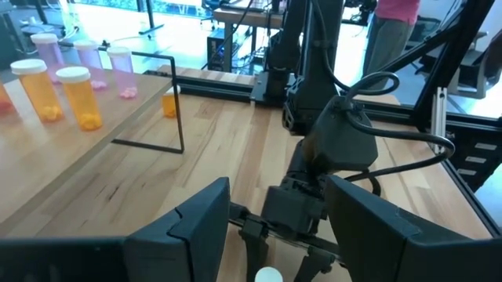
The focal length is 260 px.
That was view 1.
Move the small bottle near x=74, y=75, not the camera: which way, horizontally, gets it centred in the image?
Right
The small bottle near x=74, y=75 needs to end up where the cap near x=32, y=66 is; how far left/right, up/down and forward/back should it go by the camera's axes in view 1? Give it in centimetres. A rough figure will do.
5 cm to the left, 1 cm up, 1 cm forward
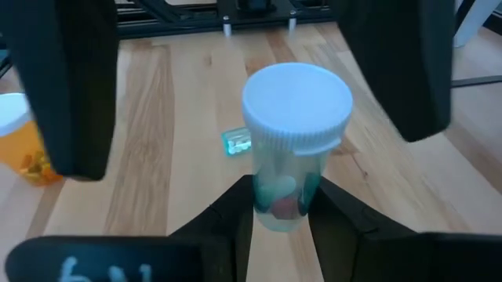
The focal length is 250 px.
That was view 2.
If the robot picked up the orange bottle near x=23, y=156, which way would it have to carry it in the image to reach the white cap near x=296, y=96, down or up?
Up
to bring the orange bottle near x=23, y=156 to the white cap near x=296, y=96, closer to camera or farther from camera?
Closer
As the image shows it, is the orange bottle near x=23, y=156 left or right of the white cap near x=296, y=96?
Left
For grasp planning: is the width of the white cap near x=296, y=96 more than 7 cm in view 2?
No
